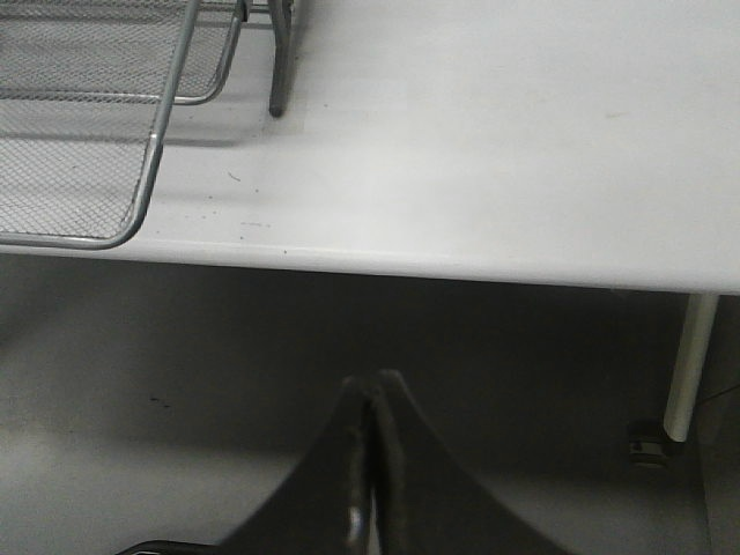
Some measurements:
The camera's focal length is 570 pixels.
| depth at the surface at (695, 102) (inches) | 16.0 |
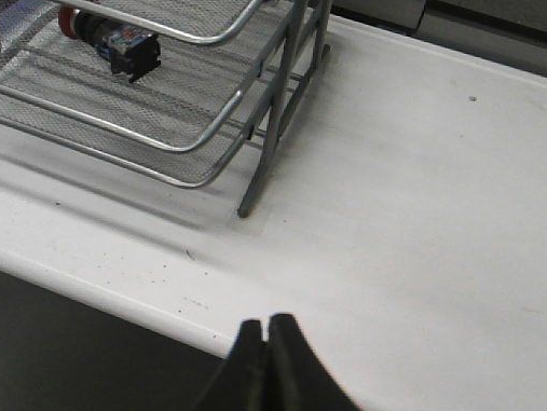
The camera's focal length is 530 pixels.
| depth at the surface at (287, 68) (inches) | 16.6 |
